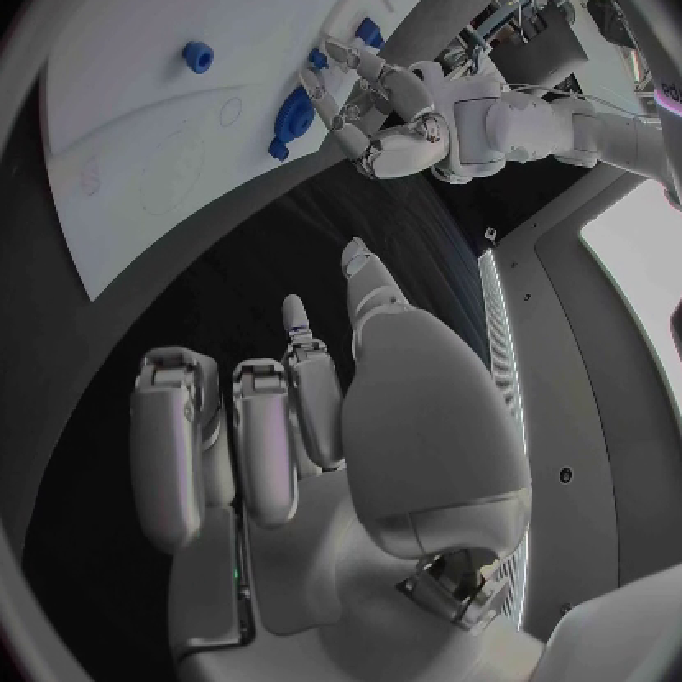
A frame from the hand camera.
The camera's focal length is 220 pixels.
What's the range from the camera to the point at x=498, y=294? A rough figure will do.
It's roughly 206 cm from the lens.

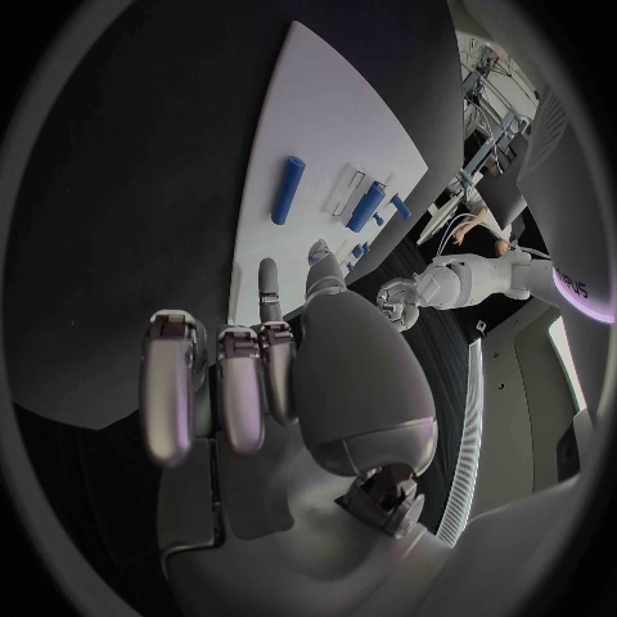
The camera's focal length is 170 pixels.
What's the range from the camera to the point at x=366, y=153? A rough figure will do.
It's roughly 16 cm from the lens.

